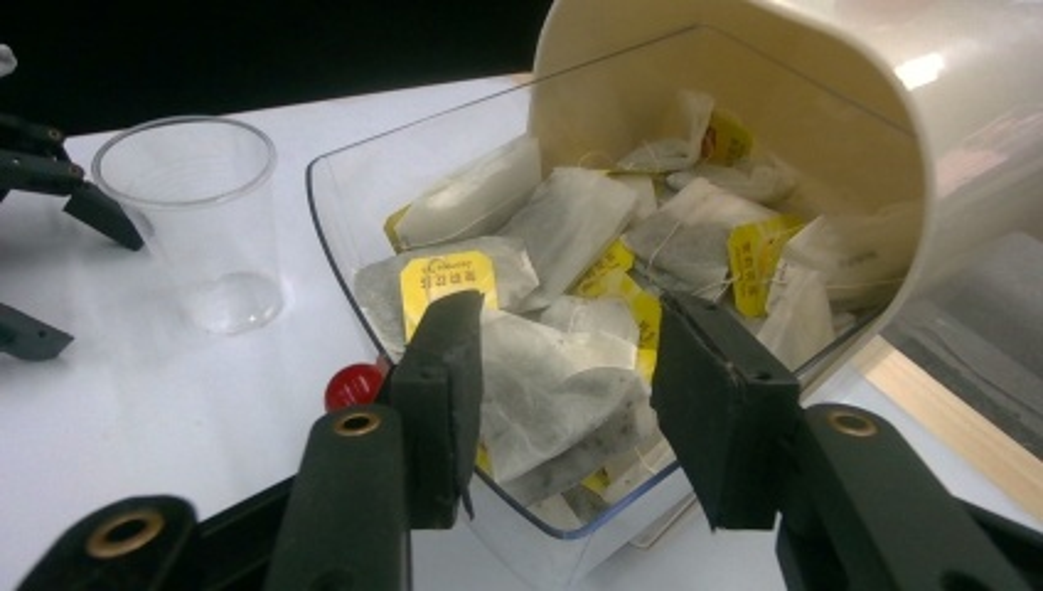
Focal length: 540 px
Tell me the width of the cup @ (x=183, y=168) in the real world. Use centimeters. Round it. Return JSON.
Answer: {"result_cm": 6}
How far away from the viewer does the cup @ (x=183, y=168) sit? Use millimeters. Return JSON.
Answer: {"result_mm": 259}
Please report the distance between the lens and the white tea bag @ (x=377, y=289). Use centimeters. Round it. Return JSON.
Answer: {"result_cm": 17}
